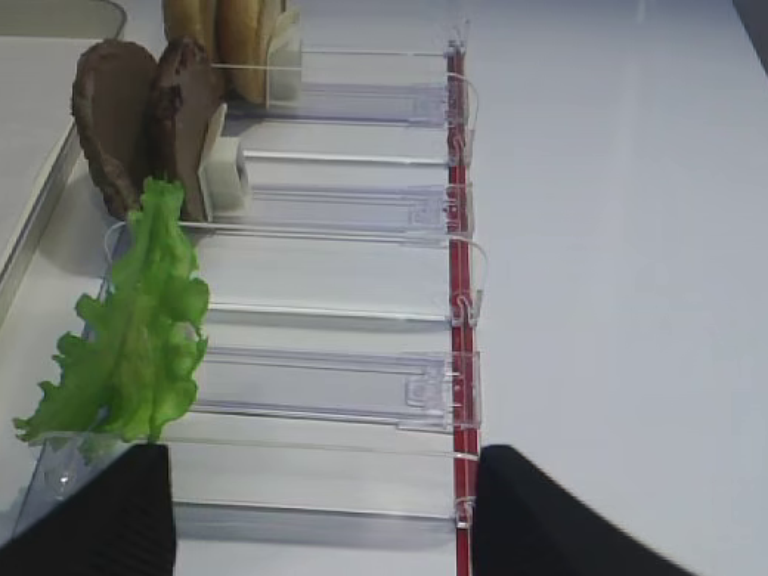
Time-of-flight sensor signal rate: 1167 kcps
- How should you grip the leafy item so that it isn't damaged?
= Gently, with a light grip
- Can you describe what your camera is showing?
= A clear plastic rack with a red strip along one side stands on a white surface, holding a green lettuce leaf, brown patty-like pieces and bun-like pieces, with dark gripper fingertips at the bottom.
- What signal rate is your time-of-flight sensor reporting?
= 1167 kcps
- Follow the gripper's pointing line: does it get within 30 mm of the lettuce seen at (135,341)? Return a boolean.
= False
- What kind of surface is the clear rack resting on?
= A smooth white surface
